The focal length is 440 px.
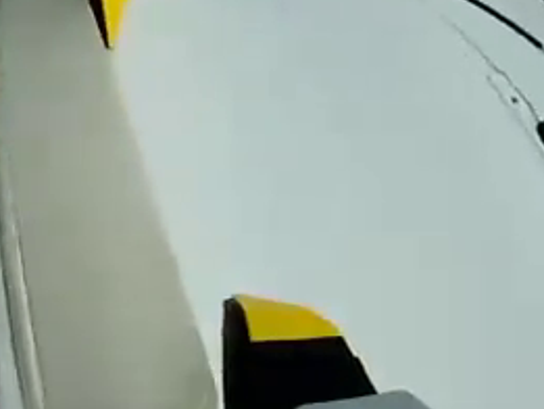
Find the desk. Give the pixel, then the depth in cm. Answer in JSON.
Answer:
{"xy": [365, 145], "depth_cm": 26.8}

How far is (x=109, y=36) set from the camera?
22.0 centimetres

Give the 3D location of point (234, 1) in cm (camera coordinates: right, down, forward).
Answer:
(-2.2, -15.1, 30.5)

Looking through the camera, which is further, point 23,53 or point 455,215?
point 455,215

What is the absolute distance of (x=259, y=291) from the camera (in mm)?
191

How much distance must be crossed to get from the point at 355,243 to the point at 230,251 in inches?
2.70

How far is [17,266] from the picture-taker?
115mm

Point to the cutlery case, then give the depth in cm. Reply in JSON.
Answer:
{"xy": [84, 228], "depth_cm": 13.0}

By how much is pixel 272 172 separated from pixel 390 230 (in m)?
0.075

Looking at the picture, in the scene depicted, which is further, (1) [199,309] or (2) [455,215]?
(2) [455,215]

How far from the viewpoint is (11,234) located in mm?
120

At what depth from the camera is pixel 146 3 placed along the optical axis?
0.267m

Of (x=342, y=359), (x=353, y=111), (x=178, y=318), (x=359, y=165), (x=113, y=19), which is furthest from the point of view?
(x=353, y=111)

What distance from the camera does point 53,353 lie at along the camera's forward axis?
105 millimetres

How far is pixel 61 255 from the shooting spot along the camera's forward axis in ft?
0.400

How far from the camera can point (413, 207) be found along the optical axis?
0.255 metres

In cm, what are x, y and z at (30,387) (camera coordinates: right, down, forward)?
(-5.8, 5.3, 9.9)

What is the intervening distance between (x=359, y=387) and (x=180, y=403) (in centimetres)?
5.1

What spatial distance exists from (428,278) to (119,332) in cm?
17.3
